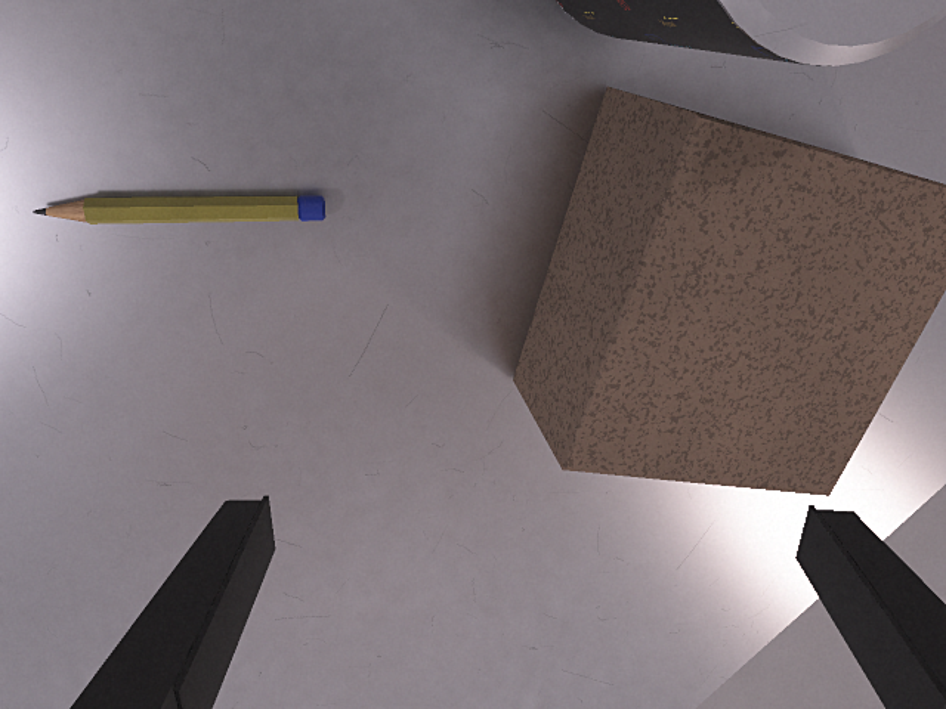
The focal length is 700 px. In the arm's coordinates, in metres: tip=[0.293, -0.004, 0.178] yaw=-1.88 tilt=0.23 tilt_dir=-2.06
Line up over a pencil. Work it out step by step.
Pencil: at (191, 210)
Spot straight below the gripper: (401, 224)
Gap right in the picture ≈ -0.068 m
Gap up in the picture ≈ 0.010 m
Picture right, in the arm's axes = (cos(yaw), sin(yaw)) = (cos(-1.88), sin(-1.88)) = (-0.304, -0.953)
Picture up, in the arm's axes = (-sin(yaw), cos(yaw)) = (0.953, -0.304)
Move = gap right * picture right + gap up * picture up = -0.068 * (-0.304, -0.953) + 0.010 * (0.953, -0.304) = (0.030, 0.062) m
New position = tip + move = (0.293, -0.004) + (0.030, 0.062) = (0.323, 0.058) m
Length of the move = sqrt(0.030^2 + 0.062^2) = 0.069 m
Lined up before moving (within 0.02 m)? 0.069 >= 0.02, so no
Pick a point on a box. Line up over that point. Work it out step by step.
Box: at (726, 302)
Spot straight below the gripper: (401, 224)
Gap right in the picture ≈ 0.093 m
Gap up in the picture ≈ -0.010 m
Picture right, in the arm's axes = (cos(yaw), sin(yaw)) = (cos(-1.88), sin(-1.88)) = (-0.304, -0.953)
Picture up, in the arm's axes = (-sin(yaw), cos(yaw)) = (0.953, -0.304)
Move = gap right * picture right + gap up * picture up = 0.093 * (-0.304, -0.953) + (-0.010) * (0.953, -0.304) = (-0.038, -0.086) m
New position = tip + move = (0.293, -0.004) + (-0.038, -0.086) = (0.255, -0.090) m
Length of the move = sqrt((-0.038)^2 + (-0.086)^2) = 0.094 m
Lined up before moving (within 0.02 m)? 0.094 >= 0.02, so no
